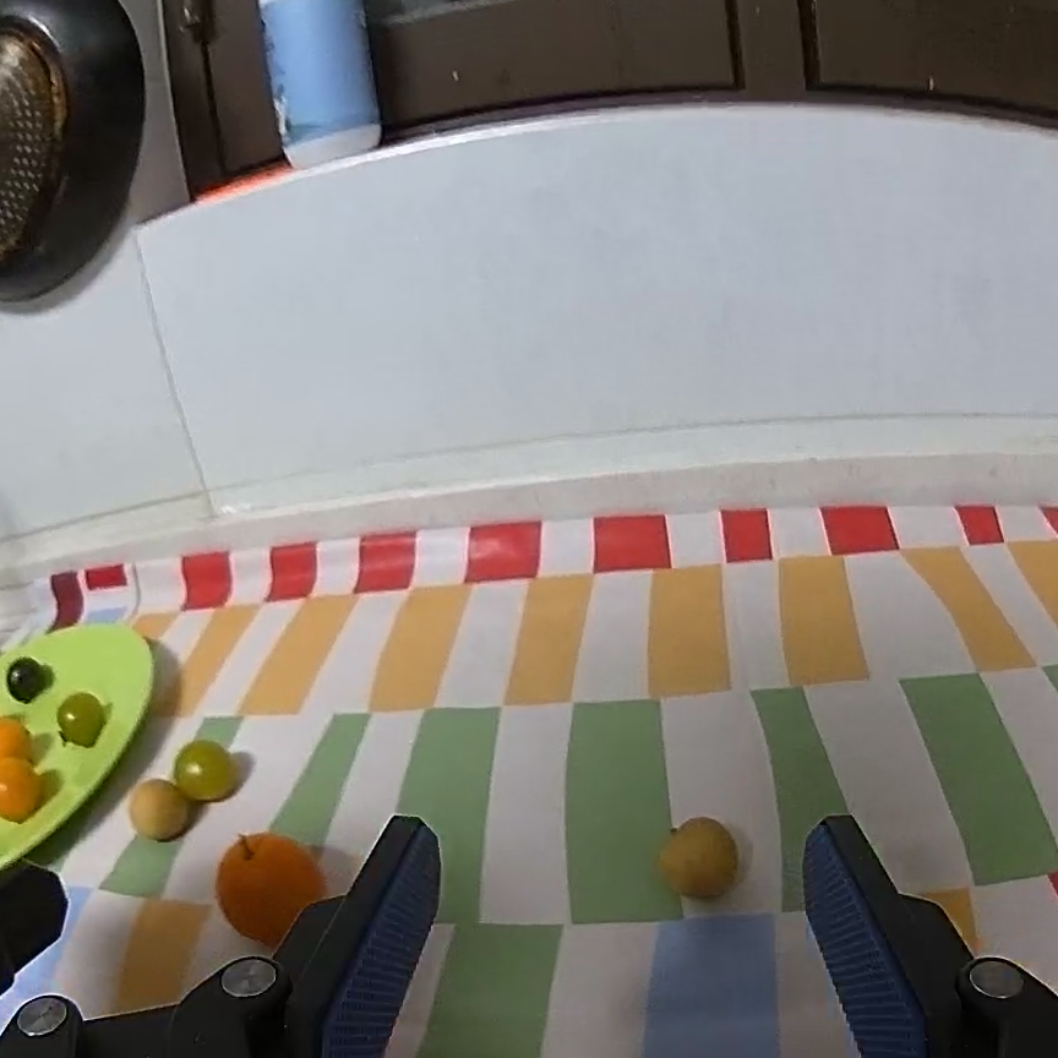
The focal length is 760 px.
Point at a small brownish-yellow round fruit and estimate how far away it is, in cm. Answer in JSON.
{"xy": [702, 854], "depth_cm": 23.4}
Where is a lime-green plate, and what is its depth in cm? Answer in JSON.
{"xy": [103, 660], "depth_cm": 37.4}
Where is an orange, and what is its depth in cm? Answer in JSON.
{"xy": [266, 882], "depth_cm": 21.9}
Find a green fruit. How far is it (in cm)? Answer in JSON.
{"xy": [205, 770], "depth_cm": 28.8}
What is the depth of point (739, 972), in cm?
21.7
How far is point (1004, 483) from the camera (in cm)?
42.8
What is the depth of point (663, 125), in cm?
32.9
